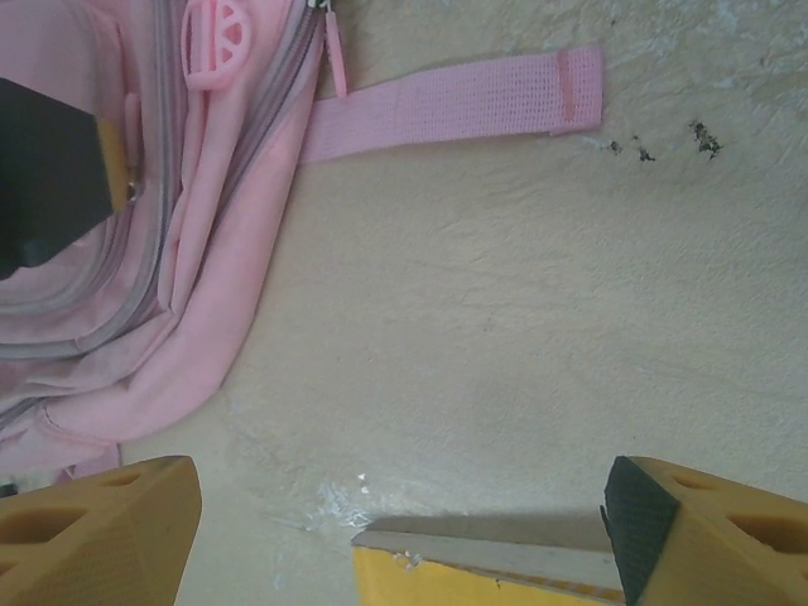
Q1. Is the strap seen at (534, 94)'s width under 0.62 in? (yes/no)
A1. No.

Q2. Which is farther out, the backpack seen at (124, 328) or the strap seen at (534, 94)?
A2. The backpack.

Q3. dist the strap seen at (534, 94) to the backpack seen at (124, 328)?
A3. 214 mm.

